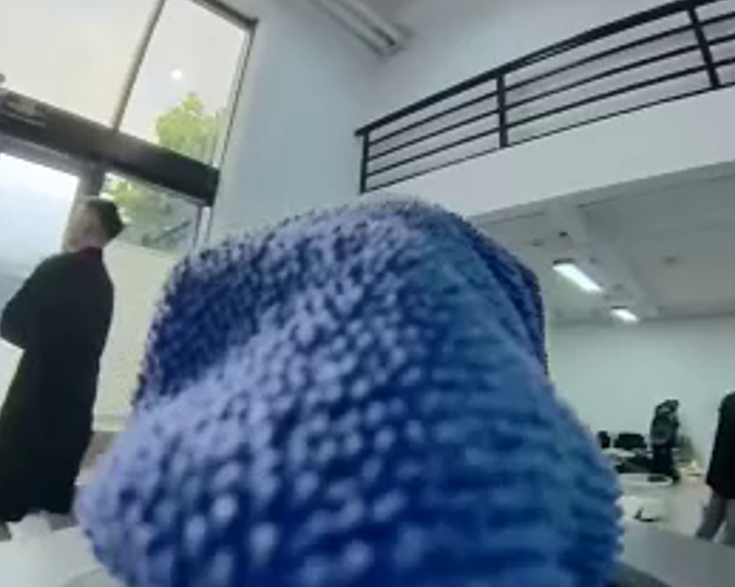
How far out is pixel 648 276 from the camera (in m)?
4.556

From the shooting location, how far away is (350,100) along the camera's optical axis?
4.238 m

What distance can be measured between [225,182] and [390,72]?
219.4cm

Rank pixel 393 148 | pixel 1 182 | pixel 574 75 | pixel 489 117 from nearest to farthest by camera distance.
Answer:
pixel 1 182
pixel 574 75
pixel 489 117
pixel 393 148

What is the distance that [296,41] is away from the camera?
12.500ft

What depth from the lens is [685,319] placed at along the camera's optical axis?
5.966 meters

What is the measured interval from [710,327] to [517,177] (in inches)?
212.99

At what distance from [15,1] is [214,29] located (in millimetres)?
1734

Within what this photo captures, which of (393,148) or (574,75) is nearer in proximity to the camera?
(574,75)

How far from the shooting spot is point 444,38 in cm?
373.5

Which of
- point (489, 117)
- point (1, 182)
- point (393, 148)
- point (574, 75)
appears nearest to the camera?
point (1, 182)

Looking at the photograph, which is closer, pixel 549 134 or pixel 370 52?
pixel 549 134

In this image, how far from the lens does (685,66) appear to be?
2.189 m

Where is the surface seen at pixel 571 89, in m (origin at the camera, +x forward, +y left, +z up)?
(2.753, -1.480, 1.483)

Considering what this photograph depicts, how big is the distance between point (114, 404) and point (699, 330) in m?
7.680

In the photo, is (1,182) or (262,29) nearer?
(1,182)

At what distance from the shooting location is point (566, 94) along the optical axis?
9.168 feet

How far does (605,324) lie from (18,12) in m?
8.493

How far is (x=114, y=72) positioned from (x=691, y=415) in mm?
8404

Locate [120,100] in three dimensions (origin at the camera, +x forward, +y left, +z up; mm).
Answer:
(2835, 1876, 1454)

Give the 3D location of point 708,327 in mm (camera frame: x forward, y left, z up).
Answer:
(5707, -5379, -561)

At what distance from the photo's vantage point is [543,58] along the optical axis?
9.468ft

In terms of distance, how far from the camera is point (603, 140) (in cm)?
240.4
